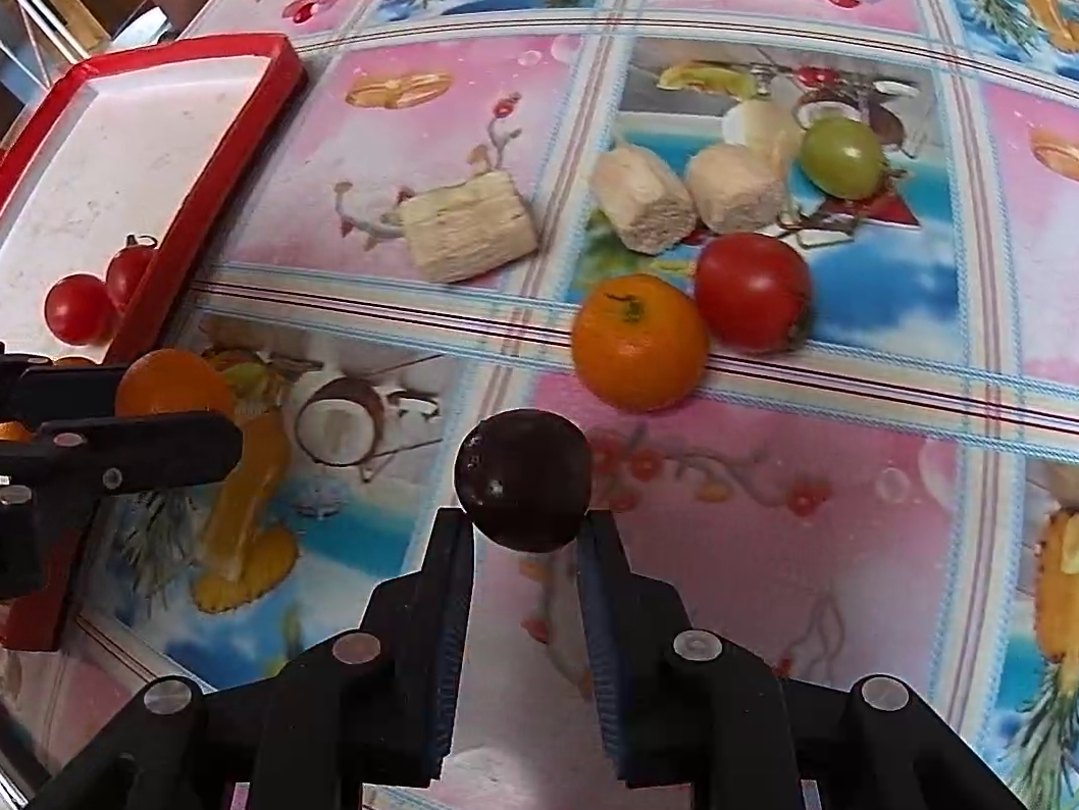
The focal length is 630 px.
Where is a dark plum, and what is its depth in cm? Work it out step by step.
Position in the image: (524, 492)
Opposite edges: (523, 409), (523, 552)
Size in pixels = 552 - 409 = 143 px
Real size ≈ 2.8 cm
Depth = focal length × real size / size in pixels = 630 × 2.8 / 143 = 12.3 cm
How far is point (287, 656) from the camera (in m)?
0.164
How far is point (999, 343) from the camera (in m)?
0.146
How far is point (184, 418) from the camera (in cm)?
13.7
